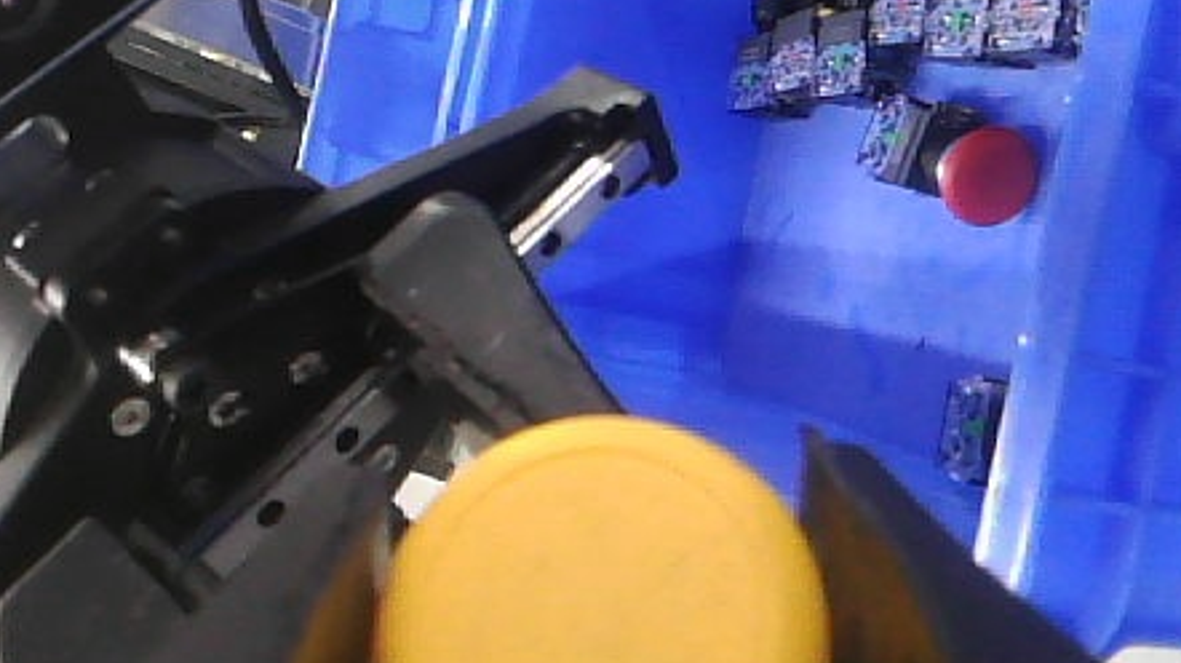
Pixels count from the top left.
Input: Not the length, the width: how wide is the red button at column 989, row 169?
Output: Best guess: 0.038 m.
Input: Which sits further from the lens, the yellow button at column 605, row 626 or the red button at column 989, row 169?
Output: I'd go with the red button.
